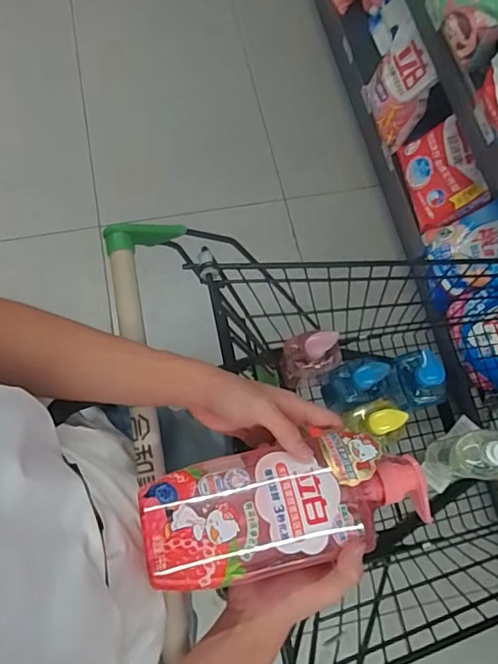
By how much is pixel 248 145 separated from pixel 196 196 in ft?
0.949

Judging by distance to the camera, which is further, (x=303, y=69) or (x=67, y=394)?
(x=303, y=69)

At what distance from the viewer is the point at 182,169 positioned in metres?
1.774

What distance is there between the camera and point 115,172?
1690 millimetres

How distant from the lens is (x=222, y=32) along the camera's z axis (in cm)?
195.7

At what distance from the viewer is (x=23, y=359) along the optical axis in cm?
42.3

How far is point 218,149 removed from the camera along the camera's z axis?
1795 millimetres

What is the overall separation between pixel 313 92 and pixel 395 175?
0.552 meters

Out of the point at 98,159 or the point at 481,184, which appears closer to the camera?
the point at 481,184

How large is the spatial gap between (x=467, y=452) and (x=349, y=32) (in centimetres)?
158.2

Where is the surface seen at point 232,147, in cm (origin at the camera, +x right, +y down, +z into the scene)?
(-6.1, -66.9, 179.6)

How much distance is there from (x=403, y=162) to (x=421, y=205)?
15.7 cm

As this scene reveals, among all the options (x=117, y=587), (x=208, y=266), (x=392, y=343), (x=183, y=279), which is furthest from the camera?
(x=183, y=279)

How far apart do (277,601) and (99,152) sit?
1.646 meters

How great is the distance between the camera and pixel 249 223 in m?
1.712

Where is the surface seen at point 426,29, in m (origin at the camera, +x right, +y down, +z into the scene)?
(0.497, -0.852, 1.410)

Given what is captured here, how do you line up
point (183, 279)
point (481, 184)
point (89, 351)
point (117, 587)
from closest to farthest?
1. point (117, 587)
2. point (89, 351)
3. point (481, 184)
4. point (183, 279)

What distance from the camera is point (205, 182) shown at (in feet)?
5.700

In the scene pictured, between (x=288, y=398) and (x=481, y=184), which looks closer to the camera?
(x=288, y=398)

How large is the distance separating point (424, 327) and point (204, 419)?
71.5cm

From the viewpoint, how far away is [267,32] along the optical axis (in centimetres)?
193.7

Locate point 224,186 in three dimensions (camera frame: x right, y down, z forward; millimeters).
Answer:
(-88, -505, 1724)

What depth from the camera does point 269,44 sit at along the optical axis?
194.8 cm
